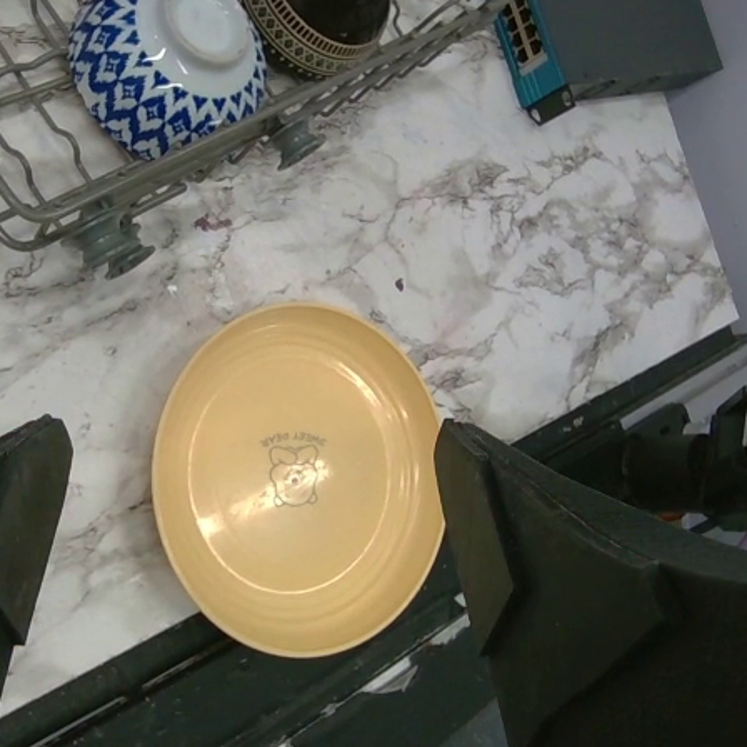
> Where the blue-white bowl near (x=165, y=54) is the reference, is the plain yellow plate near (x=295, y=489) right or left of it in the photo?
right
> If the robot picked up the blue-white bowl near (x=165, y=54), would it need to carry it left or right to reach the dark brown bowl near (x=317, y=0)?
right
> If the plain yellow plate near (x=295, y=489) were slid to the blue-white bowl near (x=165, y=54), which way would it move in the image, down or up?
up
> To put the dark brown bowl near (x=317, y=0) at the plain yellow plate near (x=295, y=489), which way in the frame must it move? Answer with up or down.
down
